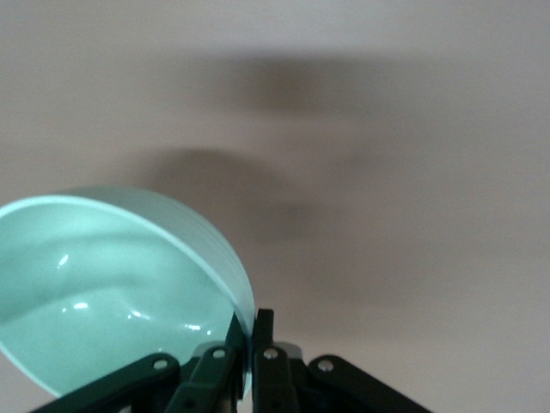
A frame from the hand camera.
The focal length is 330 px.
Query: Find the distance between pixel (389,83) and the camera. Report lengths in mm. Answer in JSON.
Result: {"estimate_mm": 211}
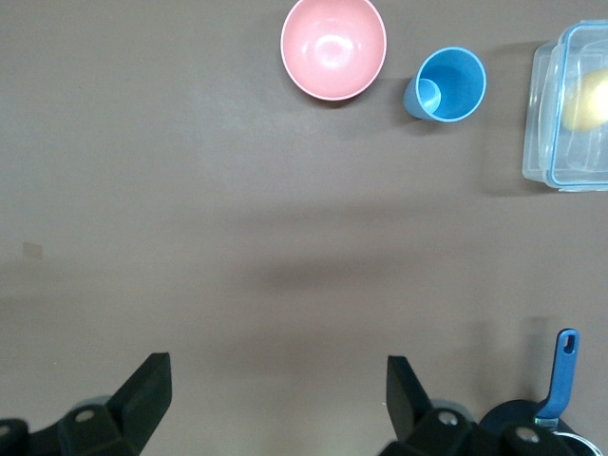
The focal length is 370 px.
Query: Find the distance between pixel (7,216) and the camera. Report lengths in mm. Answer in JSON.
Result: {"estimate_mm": 557}
